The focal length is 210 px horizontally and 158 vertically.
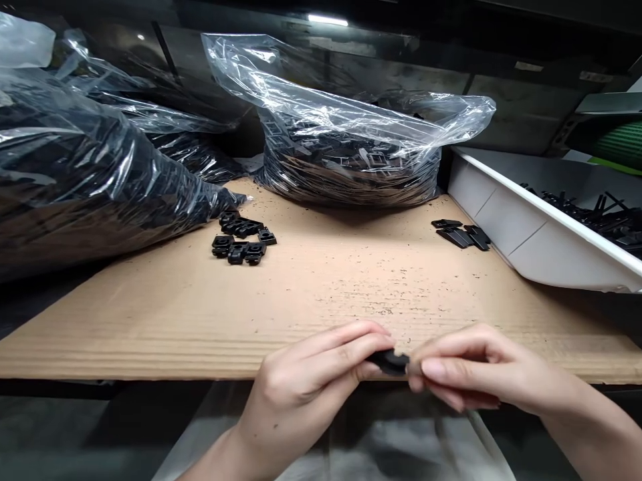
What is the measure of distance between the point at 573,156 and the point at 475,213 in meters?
0.42

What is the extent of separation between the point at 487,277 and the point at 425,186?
0.21 meters

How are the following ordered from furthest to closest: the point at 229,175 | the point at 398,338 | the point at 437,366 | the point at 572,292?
the point at 229,175, the point at 572,292, the point at 398,338, the point at 437,366

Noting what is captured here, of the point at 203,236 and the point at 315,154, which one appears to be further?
the point at 203,236

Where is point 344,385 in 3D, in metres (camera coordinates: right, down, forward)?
(0.015, 0.118, 0.130)

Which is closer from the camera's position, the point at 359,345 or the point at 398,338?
the point at 359,345

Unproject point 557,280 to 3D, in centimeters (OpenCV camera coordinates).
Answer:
(25.3, 5.8, 18.4)

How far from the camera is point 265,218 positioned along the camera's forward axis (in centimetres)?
35.4

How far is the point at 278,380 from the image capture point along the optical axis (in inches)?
4.71

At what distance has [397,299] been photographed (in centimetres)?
22.0

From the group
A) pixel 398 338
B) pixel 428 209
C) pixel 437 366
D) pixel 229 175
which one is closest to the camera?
pixel 437 366

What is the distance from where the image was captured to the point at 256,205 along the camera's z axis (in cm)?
38.5

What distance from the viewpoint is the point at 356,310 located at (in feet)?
0.69

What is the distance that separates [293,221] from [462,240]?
26.7 cm

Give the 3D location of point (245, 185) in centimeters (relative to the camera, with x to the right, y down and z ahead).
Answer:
(-14.1, -14.2, 44.8)

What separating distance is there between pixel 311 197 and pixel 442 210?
25.7cm

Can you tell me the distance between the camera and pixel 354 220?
0.35m

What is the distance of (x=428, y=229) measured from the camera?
0.33m

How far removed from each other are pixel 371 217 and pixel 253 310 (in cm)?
25.2

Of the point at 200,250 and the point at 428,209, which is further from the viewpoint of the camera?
the point at 428,209

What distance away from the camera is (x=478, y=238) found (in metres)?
0.30

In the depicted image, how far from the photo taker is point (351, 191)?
0.920 feet

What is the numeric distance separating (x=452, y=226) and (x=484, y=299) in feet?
0.56
